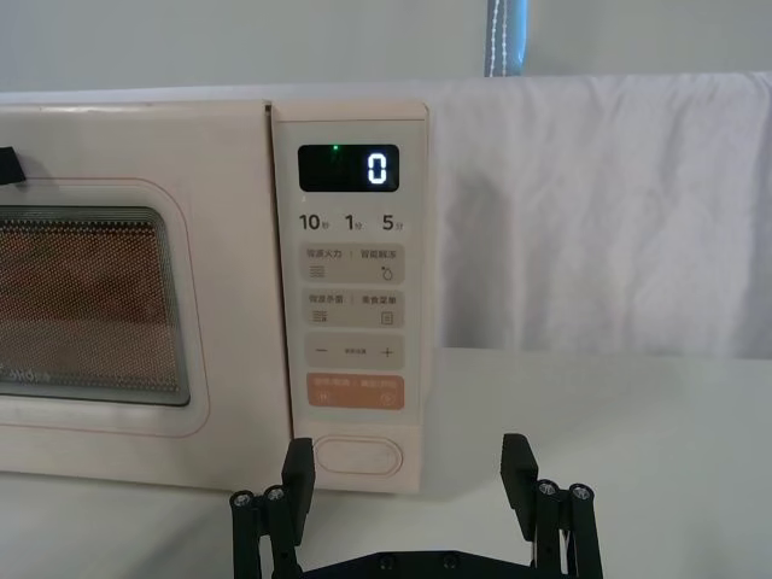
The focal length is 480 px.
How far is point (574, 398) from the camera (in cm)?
44.5
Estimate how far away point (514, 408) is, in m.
0.429
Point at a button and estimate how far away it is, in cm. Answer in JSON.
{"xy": [356, 456], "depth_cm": 30.3}
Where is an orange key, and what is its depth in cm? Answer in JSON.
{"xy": [356, 392], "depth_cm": 28.8}
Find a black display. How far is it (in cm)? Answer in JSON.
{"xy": [349, 165], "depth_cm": 24.6}
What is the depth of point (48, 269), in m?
0.282
